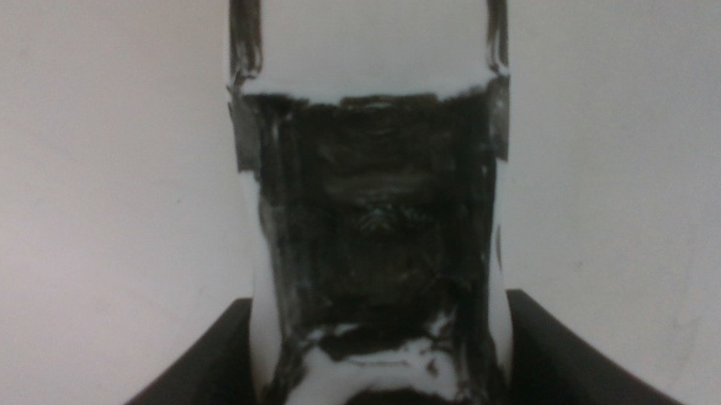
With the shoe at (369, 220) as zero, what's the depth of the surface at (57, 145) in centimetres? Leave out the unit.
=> 6.2
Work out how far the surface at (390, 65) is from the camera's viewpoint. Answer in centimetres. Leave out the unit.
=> 8.1
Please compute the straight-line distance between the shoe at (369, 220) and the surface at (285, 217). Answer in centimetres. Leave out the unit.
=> 1.2
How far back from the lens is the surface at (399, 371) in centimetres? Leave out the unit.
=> 7.8
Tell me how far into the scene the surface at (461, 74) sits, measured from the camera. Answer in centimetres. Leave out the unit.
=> 8.3
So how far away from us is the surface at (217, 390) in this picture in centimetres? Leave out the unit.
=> 8.0
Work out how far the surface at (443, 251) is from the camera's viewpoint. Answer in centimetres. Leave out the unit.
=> 8.1
